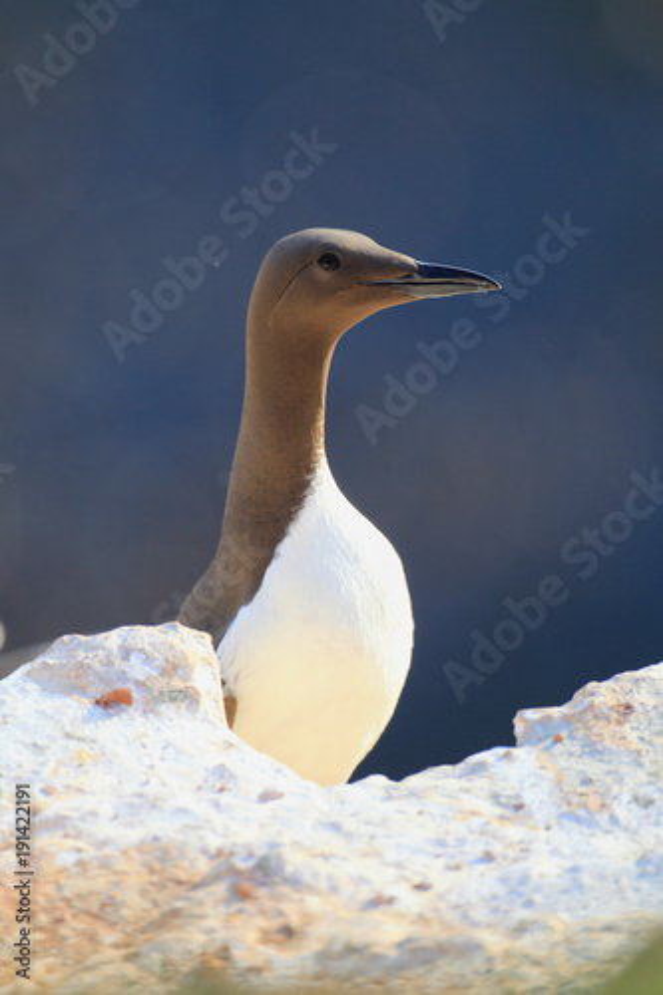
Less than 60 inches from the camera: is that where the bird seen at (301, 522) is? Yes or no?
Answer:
yes
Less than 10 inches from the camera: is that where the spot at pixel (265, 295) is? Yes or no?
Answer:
no
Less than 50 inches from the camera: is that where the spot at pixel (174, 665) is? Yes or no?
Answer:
yes
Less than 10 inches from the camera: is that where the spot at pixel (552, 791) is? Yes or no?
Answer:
no
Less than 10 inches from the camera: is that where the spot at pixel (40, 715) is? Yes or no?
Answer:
no
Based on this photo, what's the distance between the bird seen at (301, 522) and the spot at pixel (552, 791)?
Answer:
28.3 centimetres
